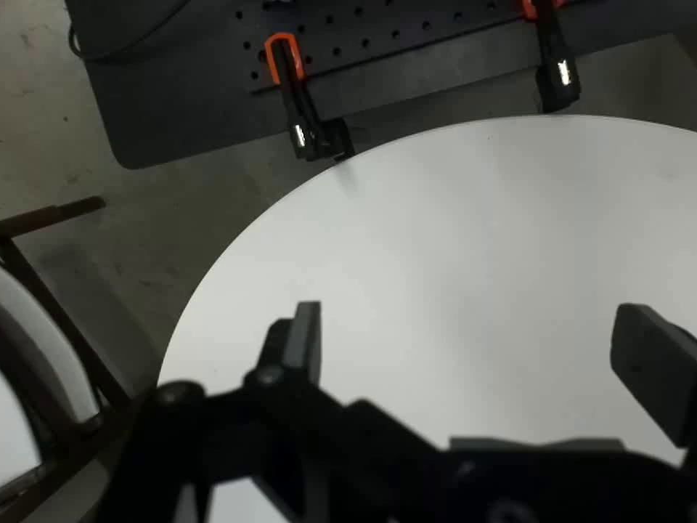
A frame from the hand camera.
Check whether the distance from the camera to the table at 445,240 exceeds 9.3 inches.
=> Yep.
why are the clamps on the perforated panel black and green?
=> They're black and orange, not green.
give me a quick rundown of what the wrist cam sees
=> A rounded white tabletop fills most of the view, with nothing resting on it, and black gripper parts show along the bottom. At the top there's a dark surface with a perforated black panel and two black and orange clamps. A wood-framed chair stands on the bare floor at the left.
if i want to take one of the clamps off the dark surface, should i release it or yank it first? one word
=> Release
